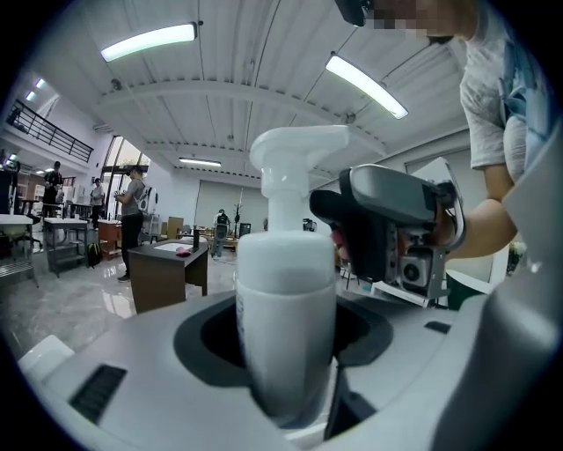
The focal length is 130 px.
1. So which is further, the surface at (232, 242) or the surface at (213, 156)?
the surface at (232, 242)
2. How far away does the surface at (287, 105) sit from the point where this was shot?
About 1.47 meters.
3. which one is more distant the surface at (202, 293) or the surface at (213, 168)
It's the surface at (213, 168).
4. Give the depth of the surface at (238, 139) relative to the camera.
That's 2.65 meters.
